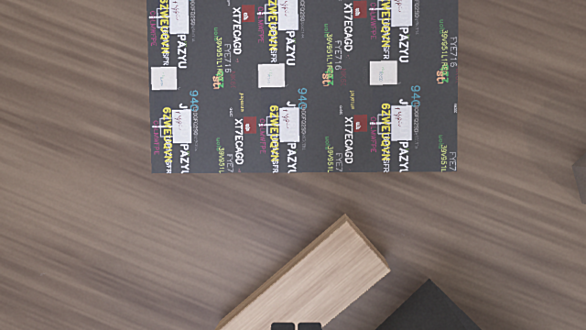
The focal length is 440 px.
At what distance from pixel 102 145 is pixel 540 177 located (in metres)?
0.260

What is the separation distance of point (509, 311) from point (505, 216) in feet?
0.181

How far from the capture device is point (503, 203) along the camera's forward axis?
25.1 cm

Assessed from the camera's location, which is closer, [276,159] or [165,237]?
[276,159]

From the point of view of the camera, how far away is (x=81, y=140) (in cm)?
26.9

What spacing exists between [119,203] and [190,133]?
2.67 inches

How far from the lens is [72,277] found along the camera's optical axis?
0.275 meters

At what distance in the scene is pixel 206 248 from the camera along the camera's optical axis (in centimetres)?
26.7

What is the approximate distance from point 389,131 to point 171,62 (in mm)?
128

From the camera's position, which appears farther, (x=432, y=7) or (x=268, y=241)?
(x=268, y=241)

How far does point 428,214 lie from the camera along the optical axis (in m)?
0.254

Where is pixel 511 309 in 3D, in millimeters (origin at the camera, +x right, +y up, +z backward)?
(127, -84, -253)

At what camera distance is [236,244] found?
265 mm

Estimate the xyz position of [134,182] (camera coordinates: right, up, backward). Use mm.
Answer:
(-98, -11, -268)

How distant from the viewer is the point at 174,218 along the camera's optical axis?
267 mm

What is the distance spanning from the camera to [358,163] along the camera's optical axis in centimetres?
24.2
